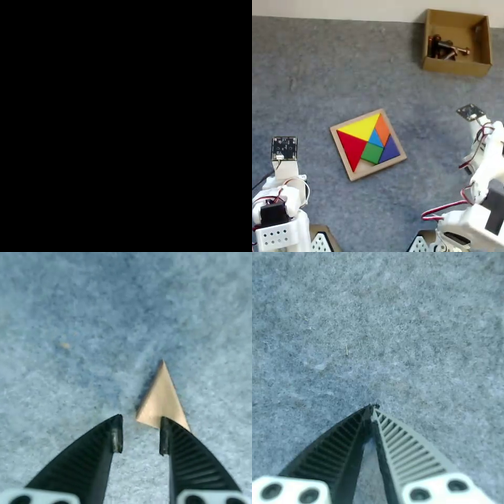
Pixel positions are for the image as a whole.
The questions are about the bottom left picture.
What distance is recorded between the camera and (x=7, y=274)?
0.105 metres

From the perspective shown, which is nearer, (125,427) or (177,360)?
(177,360)

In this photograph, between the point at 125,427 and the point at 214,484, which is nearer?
the point at 214,484

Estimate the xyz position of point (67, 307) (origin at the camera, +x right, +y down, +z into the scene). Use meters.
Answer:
(-0.026, -0.031, 0.107)

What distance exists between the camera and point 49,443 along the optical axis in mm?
144

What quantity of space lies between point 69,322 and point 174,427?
2.72 inches

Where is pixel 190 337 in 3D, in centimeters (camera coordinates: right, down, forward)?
(2.9, -1.8, 10.6)

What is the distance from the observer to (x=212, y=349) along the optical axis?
0.351 ft

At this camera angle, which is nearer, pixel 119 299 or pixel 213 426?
pixel 119 299

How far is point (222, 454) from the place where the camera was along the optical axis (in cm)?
13.2

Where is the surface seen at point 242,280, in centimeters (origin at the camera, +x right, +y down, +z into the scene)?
(4.7, -3.9, 9.4)

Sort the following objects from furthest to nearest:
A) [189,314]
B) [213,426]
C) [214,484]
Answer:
[213,426] → [189,314] → [214,484]

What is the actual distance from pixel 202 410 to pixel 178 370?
2.6 cm

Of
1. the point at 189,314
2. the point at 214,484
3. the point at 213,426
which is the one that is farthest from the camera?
the point at 213,426

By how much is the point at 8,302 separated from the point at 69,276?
3.1 cm

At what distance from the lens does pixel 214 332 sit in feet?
0.340

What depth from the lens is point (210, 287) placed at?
0.096 m

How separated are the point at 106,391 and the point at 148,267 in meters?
0.062

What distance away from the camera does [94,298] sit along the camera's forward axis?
0.105 metres

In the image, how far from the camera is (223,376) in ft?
0.366

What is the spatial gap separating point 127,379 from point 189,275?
0.181 ft

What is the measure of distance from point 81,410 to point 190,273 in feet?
0.283

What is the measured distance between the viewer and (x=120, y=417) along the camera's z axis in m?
0.124
